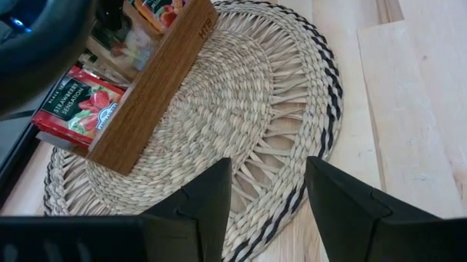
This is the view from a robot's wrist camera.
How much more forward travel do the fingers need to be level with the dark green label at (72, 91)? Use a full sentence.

Projected onto the approach axis, the distance from the fingertips to the dark green label at (72, 91) comes to 149 mm.

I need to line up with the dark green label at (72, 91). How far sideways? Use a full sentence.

Seen from the wrist camera, the dark green label at (72, 91) is offset from the fingertips by 187 mm left.

